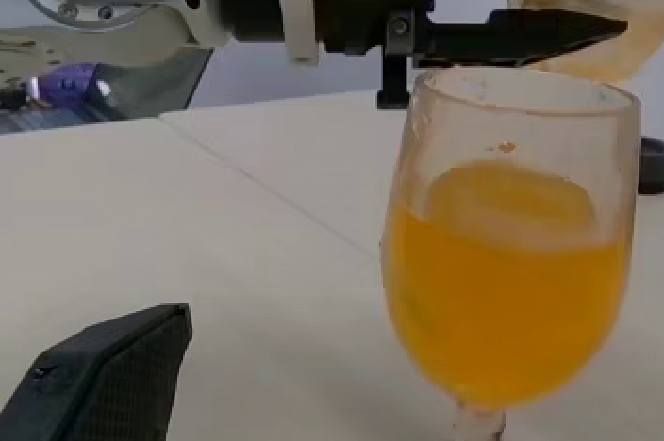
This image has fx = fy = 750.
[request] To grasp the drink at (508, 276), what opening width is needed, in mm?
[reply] Close to 62 mm.
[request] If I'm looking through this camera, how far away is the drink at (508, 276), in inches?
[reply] About 7.1 in from the camera.
